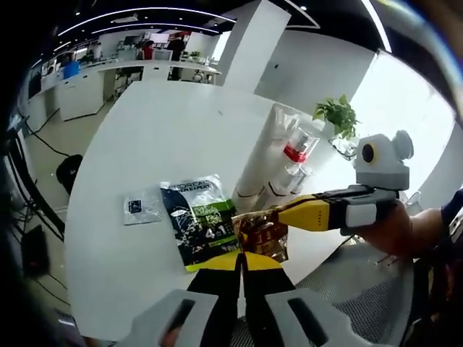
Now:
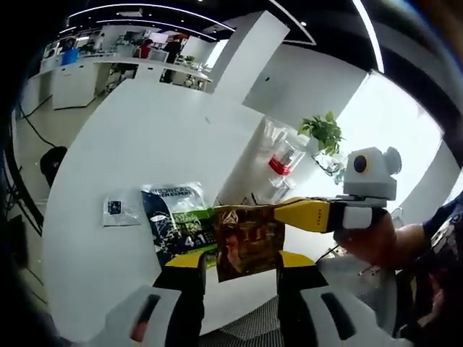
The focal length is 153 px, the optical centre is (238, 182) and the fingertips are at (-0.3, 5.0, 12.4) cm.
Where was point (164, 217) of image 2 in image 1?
[184, 212]
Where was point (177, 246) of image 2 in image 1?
[198, 239]
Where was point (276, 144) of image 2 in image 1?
[289, 131]
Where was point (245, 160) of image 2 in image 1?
[259, 150]
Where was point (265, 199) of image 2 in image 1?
[282, 188]
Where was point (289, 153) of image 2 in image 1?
[303, 140]
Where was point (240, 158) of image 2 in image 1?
[254, 148]
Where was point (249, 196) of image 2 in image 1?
[266, 186]
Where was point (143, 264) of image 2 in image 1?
[165, 258]
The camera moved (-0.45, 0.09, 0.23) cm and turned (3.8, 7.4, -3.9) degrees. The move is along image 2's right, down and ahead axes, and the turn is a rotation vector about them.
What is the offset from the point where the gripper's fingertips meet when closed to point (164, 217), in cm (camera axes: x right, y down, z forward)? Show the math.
In image 1: (184, 212)
Lens distortion: small
With the camera's turn undone = (184, 212) rotated by (-3.8, -7.4, 3.9) degrees = (157, 220)
Shift in x = 157 - 164 = -7 px, too small to triangulate
Depth by eye ≈ 20.9 cm
Right of the camera ≈ -11.3 cm
Down from the camera ≈ 5.3 cm
Offset = (right, down, depth) - fingertips = (-11.3, 5.3, 20.9) - (-0.3, 5.0, 12.4) = (-11.0, 0.3, 8.5) cm
Would closing now pinch that exact spot? no
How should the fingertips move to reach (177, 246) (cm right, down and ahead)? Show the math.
In image 1: (198, 239)
Lens distortion: too large to triangulate
Depth by eye ≈ 18.9 cm
Right of the camera ≈ -8.6 cm
Down from the camera ≈ 9.0 cm
Offset = (right, down, depth) - fingertips = (-8.6, 9.0, 18.9) - (-0.3, 5.0, 12.4) = (-8.3, 4.0, 6.5) cm
Would closing now pinch that exact spot? no
